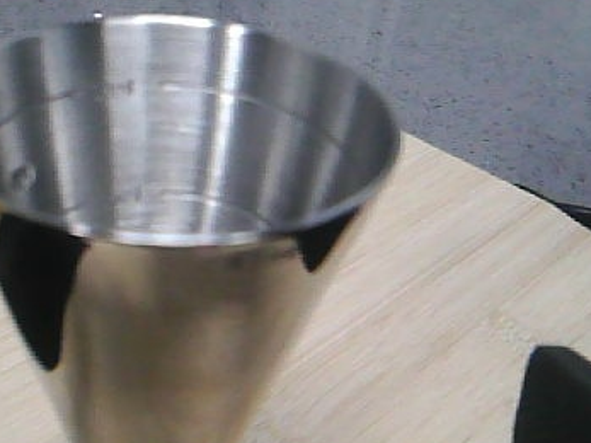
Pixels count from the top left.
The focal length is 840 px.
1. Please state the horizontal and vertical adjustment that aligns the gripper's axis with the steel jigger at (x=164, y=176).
0.3 inches left and 1.3 inches up, roughly.
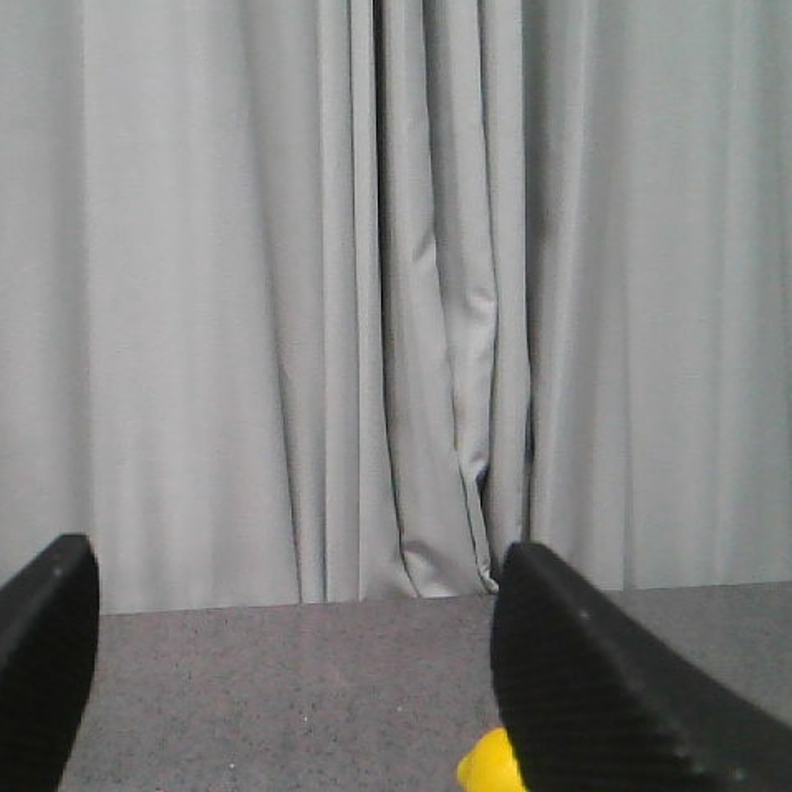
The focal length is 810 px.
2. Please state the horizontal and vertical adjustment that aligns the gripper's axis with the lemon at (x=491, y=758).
4.1 inches right and 11.0 inches down, roughly.
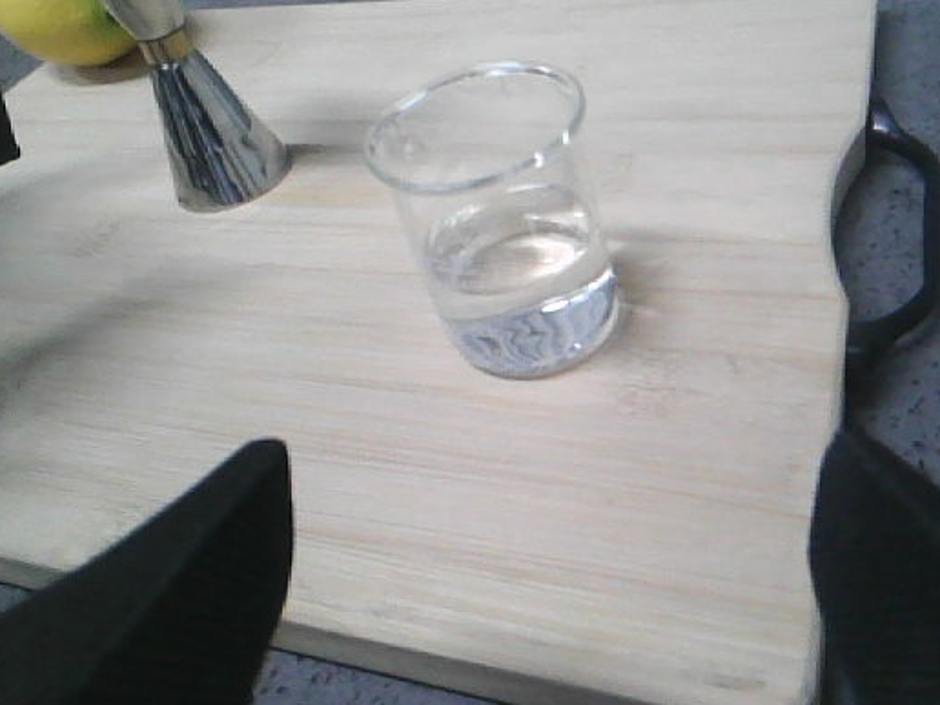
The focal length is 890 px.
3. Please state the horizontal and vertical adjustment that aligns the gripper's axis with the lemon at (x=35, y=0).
8.3 inches left and 1.6 inches up, roughly.
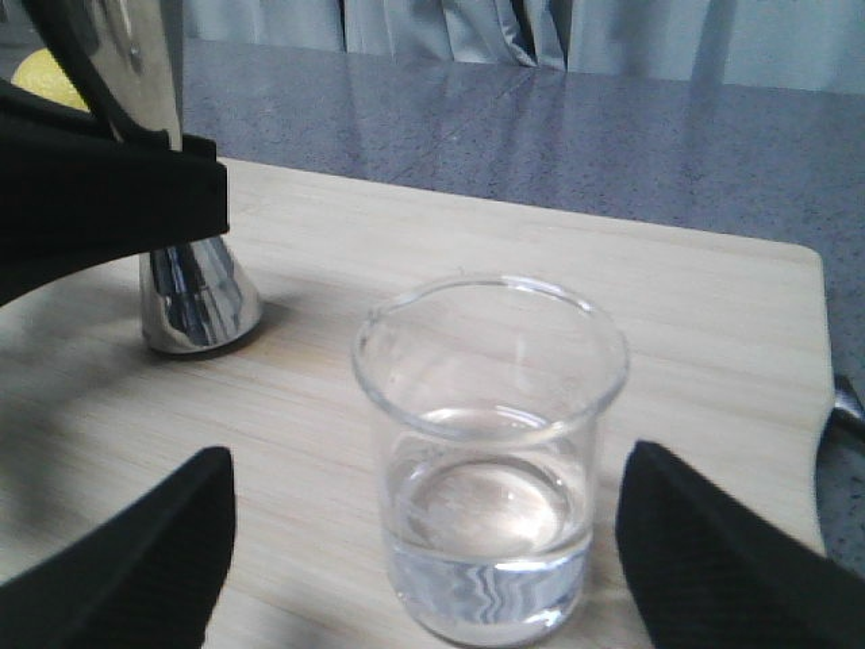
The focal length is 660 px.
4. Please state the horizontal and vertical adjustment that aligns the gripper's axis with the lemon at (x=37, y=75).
7.0 inches left and 2.5 inches up, roughly.
